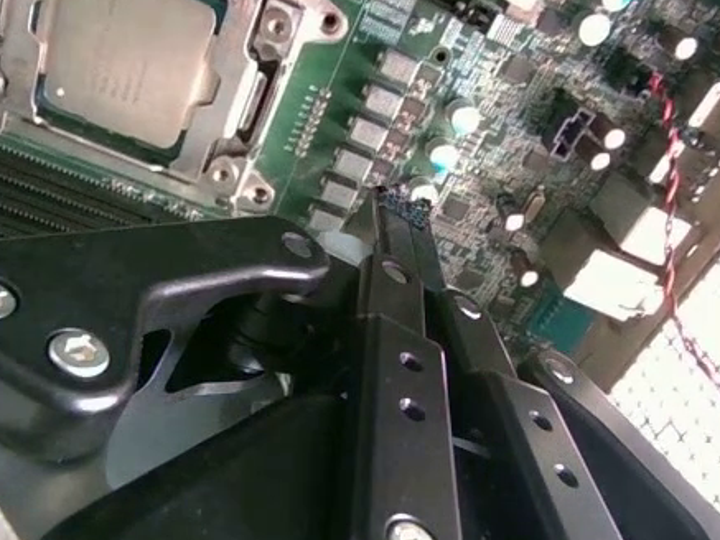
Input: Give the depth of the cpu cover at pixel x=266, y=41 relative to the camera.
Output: 17.6 cm
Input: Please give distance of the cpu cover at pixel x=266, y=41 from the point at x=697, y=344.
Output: 14.1 cm
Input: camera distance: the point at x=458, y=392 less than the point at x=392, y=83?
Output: yes
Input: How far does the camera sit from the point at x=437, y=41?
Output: 18.1 cm
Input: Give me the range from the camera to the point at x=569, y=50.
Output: 18.3 cm
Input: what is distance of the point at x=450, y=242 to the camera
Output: 21.4 cm
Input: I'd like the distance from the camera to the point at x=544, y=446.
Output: 8.7 cm
